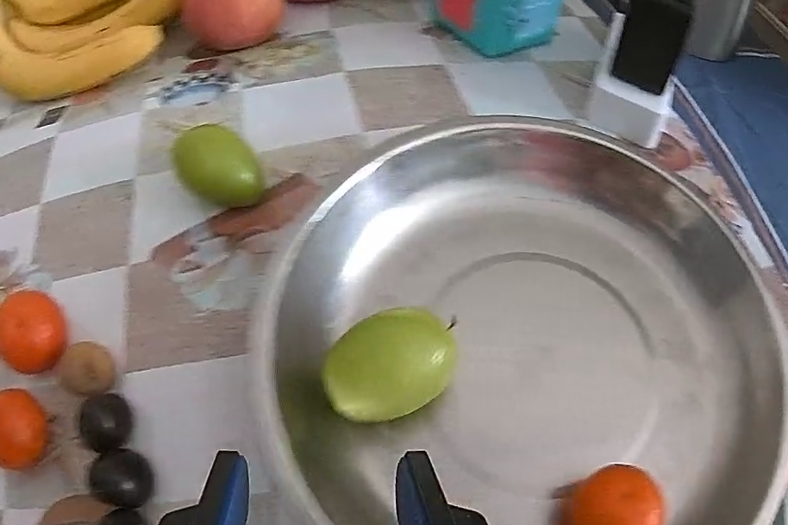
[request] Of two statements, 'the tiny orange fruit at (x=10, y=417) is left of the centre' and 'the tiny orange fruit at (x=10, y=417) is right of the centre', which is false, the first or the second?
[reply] the second
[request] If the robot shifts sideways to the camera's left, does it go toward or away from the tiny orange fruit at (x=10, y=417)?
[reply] toward
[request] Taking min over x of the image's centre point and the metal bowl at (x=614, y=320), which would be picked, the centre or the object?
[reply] the centre
